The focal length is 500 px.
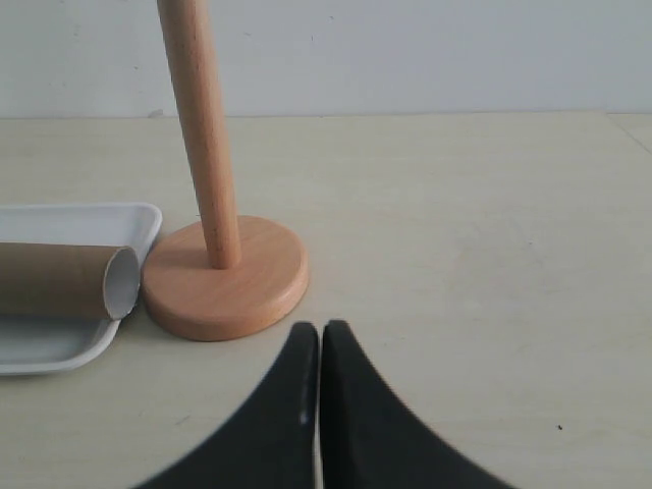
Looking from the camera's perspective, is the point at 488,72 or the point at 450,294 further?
the point at 488,72

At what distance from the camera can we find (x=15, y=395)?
31.5 cm

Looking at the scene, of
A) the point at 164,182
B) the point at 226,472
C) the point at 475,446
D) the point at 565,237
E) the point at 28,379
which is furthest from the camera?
the point at 164,182

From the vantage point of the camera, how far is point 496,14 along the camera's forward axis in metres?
0.591

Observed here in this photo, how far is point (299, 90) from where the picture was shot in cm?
64.9

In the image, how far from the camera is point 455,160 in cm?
56.3

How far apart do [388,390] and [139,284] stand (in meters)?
0.324

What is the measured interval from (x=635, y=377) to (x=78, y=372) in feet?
1.164

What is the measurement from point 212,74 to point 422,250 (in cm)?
23.0

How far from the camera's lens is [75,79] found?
0.644 m

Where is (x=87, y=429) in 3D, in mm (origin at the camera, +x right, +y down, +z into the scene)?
(-138, 120, 295)

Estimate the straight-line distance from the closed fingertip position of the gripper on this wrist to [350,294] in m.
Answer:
0.266

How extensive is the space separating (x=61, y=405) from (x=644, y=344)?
377 mm

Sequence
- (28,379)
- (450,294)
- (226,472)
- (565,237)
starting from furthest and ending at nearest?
1. (565,237)
2. (450,294)
3. (28,379)
4. (226,472)

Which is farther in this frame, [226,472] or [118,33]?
[118,33]

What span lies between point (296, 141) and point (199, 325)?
12.78 inches

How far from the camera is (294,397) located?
8.2 cm

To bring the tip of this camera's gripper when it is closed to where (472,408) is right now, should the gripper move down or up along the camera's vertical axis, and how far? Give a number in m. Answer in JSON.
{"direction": "down", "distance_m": 0.079}

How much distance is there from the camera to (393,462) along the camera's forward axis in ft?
0.212

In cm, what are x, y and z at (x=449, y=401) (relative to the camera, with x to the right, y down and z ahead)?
(7.6, 10.8, 30.6)

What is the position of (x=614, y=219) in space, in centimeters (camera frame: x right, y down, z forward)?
(26.5, -0.3, 46.2)

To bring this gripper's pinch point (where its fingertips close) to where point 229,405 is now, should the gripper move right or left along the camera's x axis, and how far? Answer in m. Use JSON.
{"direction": "left", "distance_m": 0.057}

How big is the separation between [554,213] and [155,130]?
0.475 m

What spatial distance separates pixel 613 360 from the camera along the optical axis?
330mm

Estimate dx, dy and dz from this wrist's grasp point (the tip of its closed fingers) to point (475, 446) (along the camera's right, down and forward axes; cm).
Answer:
(8.4, 9.3, 16.2)

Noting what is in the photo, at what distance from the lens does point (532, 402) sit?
0.304 m
